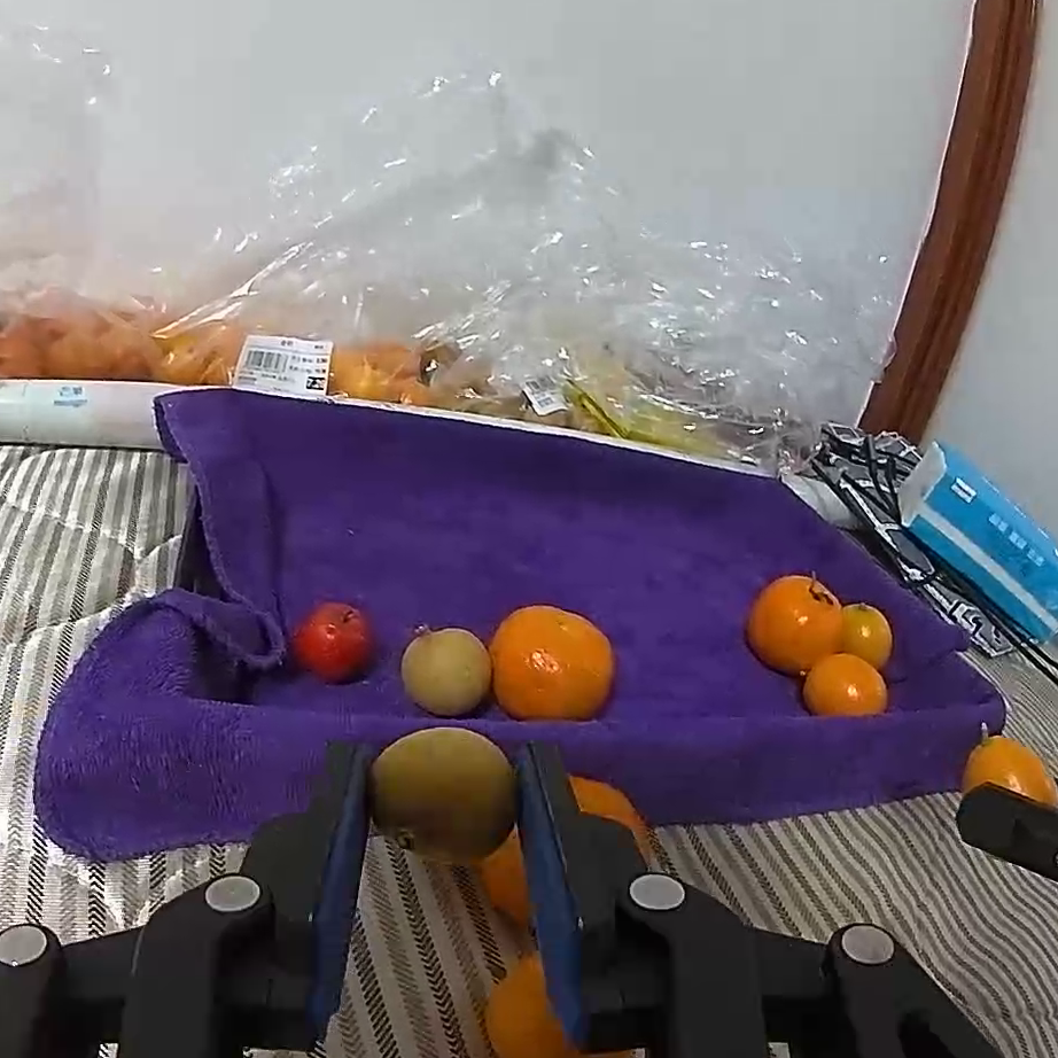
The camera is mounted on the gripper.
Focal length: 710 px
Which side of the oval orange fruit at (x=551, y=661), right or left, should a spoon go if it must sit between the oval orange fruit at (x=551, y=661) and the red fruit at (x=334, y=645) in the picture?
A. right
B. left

B

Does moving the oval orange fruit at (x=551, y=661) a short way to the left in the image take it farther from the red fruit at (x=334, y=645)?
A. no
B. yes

A

